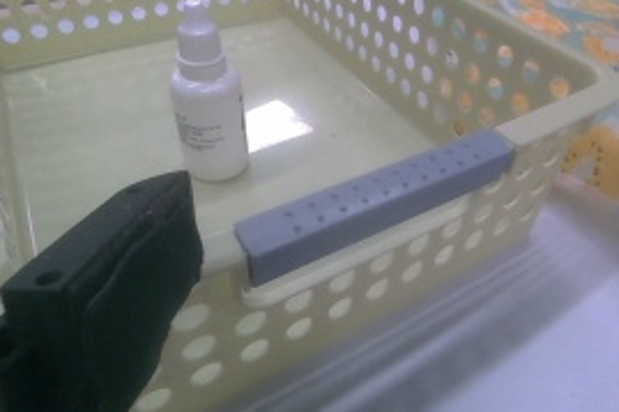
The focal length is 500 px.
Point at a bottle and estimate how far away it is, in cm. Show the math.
Pixel: (208, 102)
Edges: (196, 2), (216, 180)
Apparent span = √((216 − 196)² + (180 − 2)²) = 179 px
Physical span ≈ 8.2 cm
Depth = focal length × physical span / apparent span = 500 × 8.2 / 179 = 22.9 cm
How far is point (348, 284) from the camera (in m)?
0.159
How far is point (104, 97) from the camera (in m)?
0.297
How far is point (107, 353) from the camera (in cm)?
6.1
